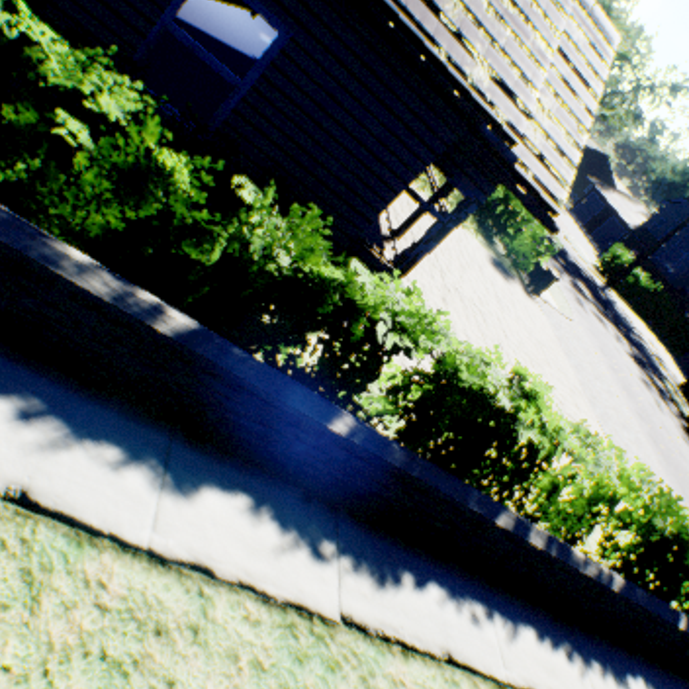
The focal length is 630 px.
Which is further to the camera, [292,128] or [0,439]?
[292,128]

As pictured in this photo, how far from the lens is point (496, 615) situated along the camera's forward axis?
686cm

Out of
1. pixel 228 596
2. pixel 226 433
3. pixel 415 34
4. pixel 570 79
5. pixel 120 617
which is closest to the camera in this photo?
pixel 120 617

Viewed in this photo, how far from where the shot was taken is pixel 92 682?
12.3 feet

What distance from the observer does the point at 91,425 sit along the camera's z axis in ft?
16.0

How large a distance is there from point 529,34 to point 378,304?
4205mm

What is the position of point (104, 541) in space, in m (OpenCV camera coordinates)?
(-1.55, 1.30, 4.34)

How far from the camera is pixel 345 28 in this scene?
6504mm

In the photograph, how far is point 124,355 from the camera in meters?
5.17

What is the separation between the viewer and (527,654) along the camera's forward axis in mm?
6781

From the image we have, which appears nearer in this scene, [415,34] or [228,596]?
[228,596]

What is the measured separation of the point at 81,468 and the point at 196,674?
62.4 inches

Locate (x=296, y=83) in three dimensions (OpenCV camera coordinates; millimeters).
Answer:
(-479, -2824, 6834)

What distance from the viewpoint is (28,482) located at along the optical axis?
14.0ft

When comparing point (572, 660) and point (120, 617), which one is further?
point (572, 660)

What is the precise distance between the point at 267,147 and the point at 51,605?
5140mm

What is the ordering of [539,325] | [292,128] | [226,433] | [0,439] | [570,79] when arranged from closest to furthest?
[0,439], [226,433], [292,128], [570,79], [539,325]

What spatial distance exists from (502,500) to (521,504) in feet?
0.99

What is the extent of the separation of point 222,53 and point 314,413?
10.3 metres

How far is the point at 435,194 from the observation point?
30.6ft

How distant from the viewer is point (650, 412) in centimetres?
2219

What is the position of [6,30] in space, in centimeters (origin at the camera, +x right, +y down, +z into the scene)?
(-223, -211, 445)

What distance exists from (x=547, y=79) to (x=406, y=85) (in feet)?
7.64
